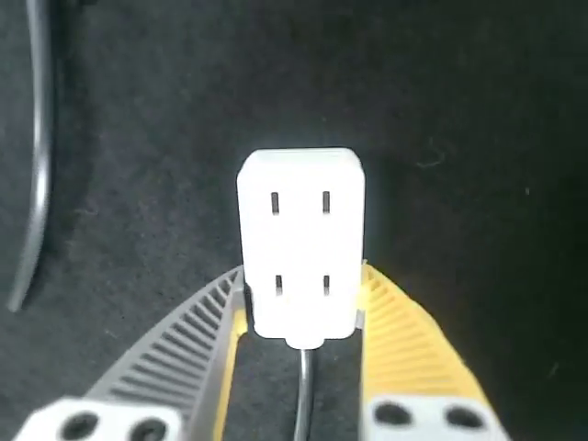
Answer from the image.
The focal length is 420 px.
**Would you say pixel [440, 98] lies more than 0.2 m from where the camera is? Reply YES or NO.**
NO

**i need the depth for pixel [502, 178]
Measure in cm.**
~11.3 cm

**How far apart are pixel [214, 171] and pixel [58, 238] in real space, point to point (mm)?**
~53 mm

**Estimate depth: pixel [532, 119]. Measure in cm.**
~10.7 cm

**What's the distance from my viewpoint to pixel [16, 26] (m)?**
~0.106 m

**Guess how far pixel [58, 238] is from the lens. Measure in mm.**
~125 mm

